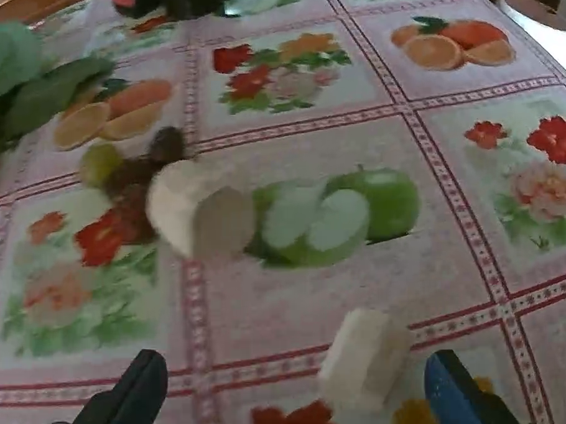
Let's figure out how wide the pale blocky chunk at pixel <363, 370> is. Give it in centimeters. Number only.
2.4
Which sits closer to the camera, the pale blocky chunk at pixel <363, 370> or the green fruit, in this frame?
pale blocky chunk
